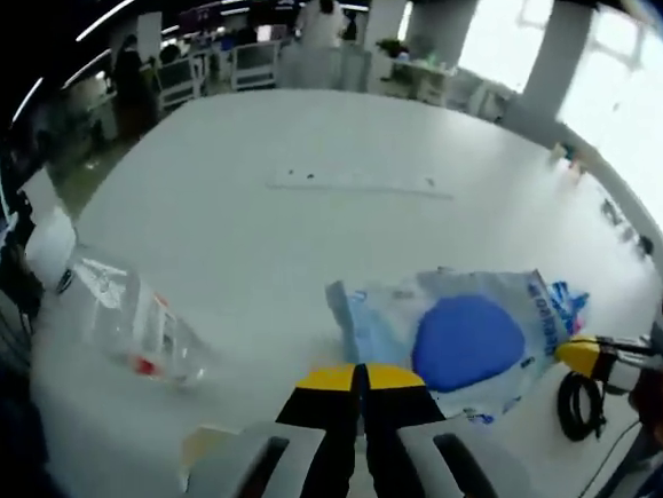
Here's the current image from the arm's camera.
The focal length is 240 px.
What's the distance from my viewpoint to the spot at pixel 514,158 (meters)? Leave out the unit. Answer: 0.557
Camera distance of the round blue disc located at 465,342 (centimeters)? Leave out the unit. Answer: 15.4
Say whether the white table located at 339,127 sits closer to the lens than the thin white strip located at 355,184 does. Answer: no
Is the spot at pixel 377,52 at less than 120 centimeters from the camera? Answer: no
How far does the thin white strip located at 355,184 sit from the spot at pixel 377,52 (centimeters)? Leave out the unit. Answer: 326.7
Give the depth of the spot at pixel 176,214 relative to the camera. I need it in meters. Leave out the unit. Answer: 0.298
